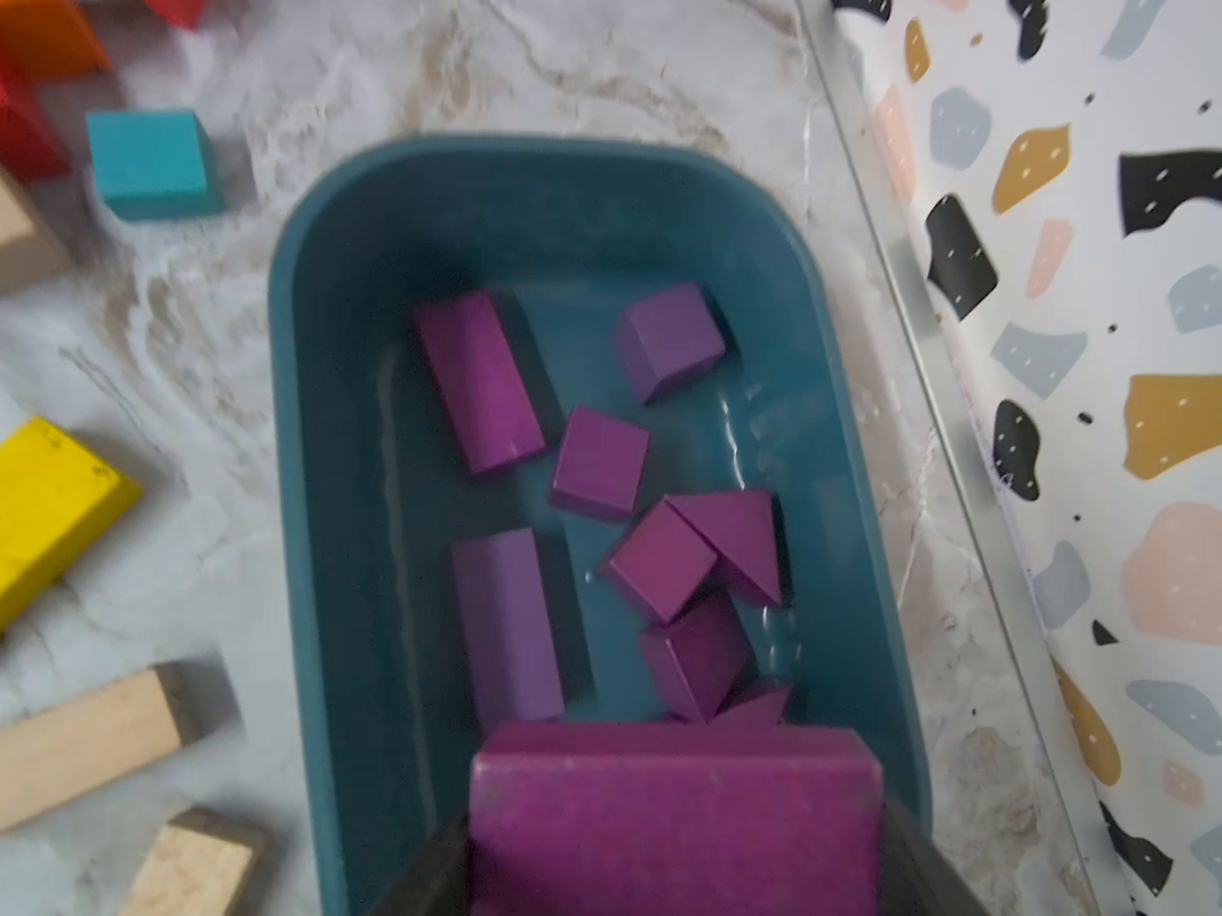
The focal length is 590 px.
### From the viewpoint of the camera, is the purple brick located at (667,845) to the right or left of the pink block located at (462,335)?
right

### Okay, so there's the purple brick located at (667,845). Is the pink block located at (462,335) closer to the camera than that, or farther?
farther

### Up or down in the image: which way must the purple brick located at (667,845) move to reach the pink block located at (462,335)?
up

